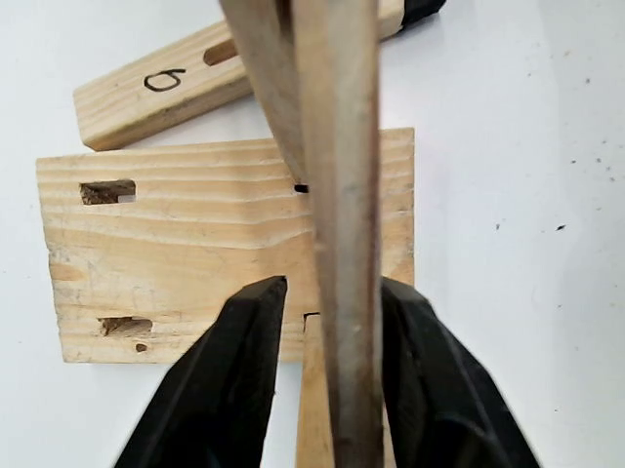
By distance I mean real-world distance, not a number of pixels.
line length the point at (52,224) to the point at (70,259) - 2.1 centimetres
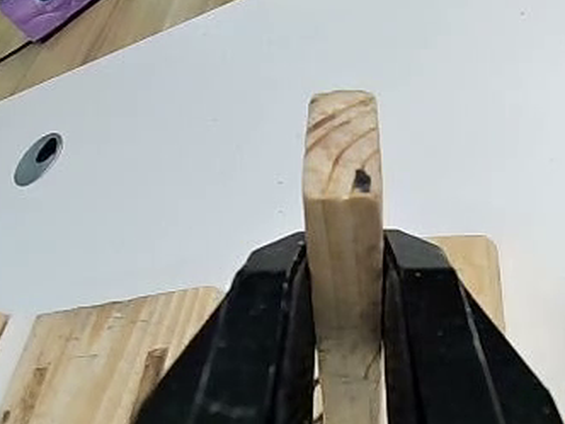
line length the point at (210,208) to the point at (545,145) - 20.7 centimetres
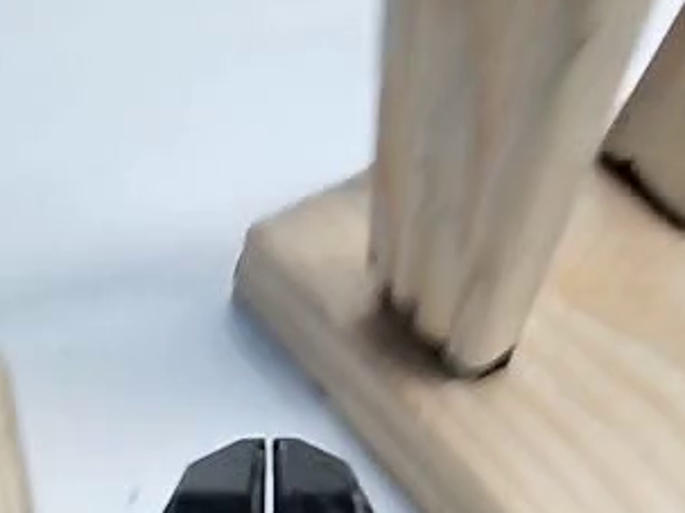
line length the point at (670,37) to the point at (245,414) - 15.2 centimetres
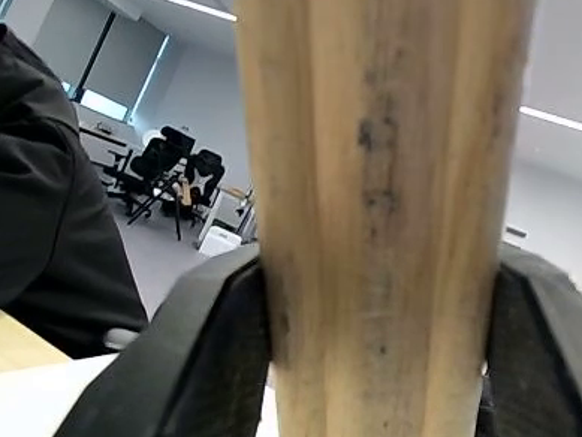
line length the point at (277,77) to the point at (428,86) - 2.3 centimetres
